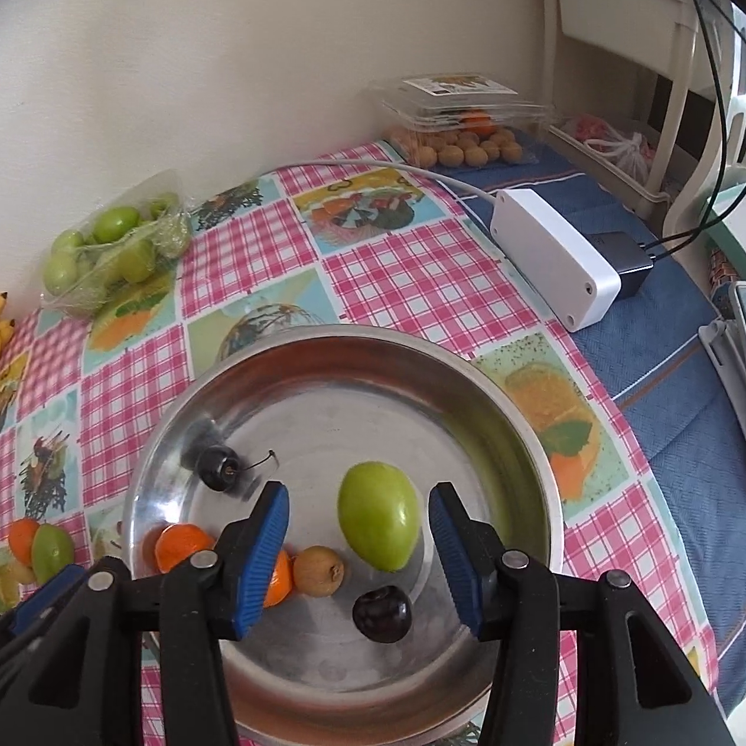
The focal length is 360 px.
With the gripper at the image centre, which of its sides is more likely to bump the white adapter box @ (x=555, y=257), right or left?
right

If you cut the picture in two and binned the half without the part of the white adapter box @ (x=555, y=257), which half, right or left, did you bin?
left

